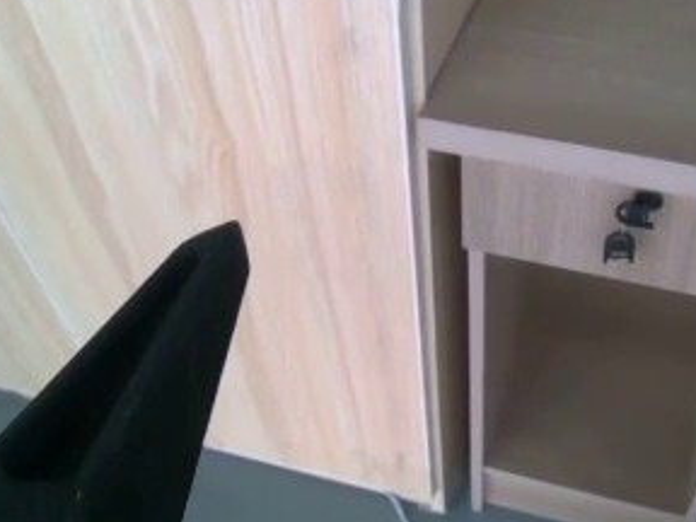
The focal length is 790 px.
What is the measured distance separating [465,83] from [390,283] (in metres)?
0.195

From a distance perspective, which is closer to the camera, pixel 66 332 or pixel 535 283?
pixel 66 332

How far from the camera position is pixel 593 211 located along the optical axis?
56.3 cm

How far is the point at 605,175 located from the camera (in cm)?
52.3

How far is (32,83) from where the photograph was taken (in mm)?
654

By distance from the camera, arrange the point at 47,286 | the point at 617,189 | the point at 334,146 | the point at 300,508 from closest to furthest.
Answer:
the point at 617,189 < the point at 334,146 < the point at 47,286 < the point at 300,508

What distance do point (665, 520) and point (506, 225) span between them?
51.1cm

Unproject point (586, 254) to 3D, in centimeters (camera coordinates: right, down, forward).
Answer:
(18.5, -0.4, 59.7)

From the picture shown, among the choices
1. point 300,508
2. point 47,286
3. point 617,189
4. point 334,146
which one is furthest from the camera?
point 300,508

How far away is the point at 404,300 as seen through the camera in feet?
2.299

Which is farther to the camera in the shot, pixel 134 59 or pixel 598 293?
pixel 598 293

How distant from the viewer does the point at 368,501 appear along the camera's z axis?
1.052 meters

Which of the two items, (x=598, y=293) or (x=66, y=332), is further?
(x=598, y=293)

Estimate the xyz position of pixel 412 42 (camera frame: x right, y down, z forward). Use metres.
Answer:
(0.044, -0.144, 0.528)

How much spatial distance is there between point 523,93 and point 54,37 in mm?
341

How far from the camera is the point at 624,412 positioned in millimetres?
971

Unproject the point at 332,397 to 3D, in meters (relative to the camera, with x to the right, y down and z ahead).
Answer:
(-0.014, 0.147, 0.853)

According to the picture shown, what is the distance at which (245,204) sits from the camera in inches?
26.53

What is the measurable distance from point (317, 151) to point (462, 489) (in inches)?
23.98

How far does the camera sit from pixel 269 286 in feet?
2.441

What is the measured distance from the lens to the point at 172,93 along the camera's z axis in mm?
611

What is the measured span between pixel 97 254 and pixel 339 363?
25.2 cm

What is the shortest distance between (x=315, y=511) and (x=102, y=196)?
0.530 m
